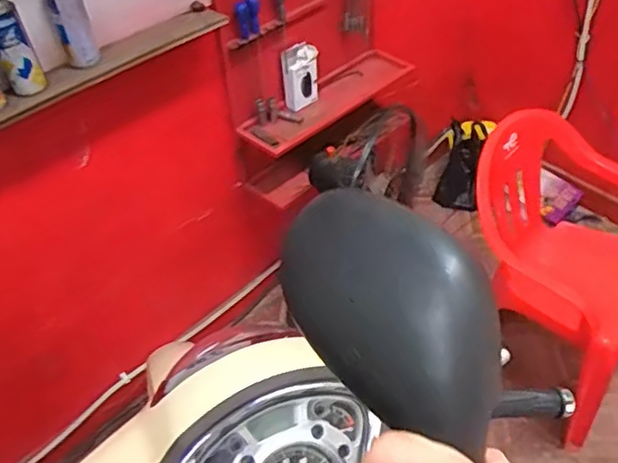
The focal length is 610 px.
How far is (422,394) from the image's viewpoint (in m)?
0.271

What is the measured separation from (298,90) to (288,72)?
7.9 cm

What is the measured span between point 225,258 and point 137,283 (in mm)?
277

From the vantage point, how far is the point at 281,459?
0.554 m

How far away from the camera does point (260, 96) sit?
151.4cm

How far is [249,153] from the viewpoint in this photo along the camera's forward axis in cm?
162.4

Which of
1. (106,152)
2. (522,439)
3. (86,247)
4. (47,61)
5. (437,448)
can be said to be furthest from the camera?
(522,439)

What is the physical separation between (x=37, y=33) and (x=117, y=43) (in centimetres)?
16.6

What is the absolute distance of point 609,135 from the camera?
1.972 m

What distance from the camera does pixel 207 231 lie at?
5.734 ft

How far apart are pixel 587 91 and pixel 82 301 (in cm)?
168.1

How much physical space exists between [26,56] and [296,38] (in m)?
0.696

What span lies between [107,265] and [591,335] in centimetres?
120.6

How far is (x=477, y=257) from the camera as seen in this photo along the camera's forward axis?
6.870 feet

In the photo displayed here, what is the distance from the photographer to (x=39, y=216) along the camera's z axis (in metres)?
1.344

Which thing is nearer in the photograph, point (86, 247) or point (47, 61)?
point (47, 61)

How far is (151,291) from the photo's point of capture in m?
1.761

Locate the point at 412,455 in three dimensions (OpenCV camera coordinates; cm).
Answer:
(4.3, 9.4, 25.3)

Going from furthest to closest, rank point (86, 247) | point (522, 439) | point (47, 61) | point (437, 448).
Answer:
point (522, 439), point (86, 247), point (47, 61), point (437, 448)

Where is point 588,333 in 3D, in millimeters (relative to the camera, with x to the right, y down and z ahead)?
(638, 234, 1383)

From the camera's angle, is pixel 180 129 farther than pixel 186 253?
No

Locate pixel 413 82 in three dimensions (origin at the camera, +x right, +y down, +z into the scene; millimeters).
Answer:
(372, -535, 2185)

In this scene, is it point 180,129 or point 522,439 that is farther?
point 522,439
